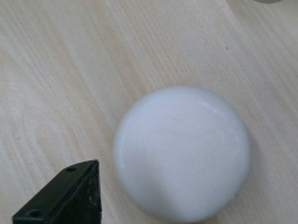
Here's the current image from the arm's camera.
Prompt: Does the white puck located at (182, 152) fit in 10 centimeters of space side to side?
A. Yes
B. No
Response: A

